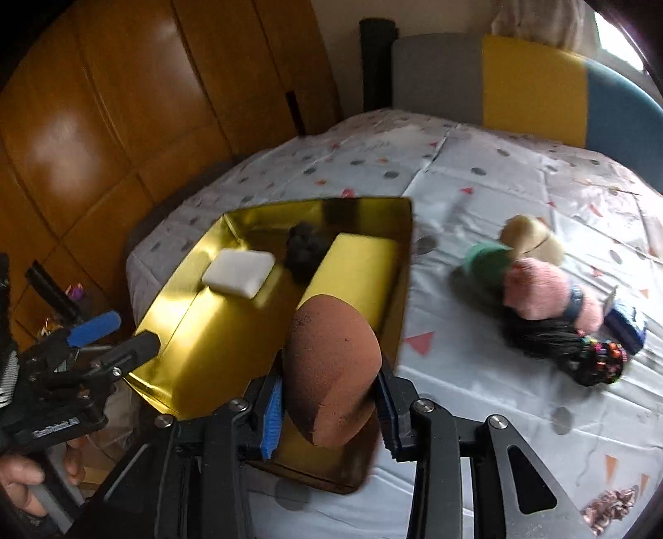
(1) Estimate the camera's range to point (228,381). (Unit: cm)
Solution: 22.7 cm.
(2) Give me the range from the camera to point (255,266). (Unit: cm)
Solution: 29.0 cm.
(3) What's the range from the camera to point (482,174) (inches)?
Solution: 14.5 in.
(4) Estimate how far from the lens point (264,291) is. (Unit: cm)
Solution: 29.3 cm.
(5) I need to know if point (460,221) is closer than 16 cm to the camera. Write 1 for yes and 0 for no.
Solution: 0
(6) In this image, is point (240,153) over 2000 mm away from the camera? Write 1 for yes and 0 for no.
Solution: 0
